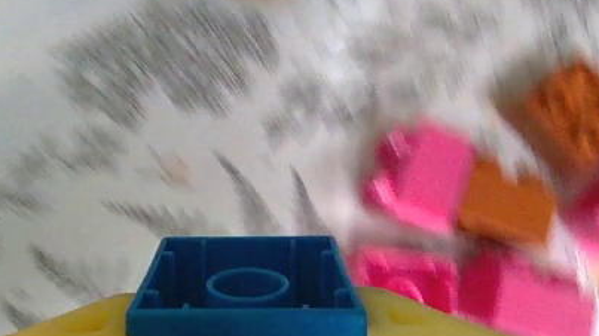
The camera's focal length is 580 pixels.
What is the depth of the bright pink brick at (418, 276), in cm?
18.5
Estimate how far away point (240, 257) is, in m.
0.115
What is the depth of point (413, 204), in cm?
18.2
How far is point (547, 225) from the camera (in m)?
0.183
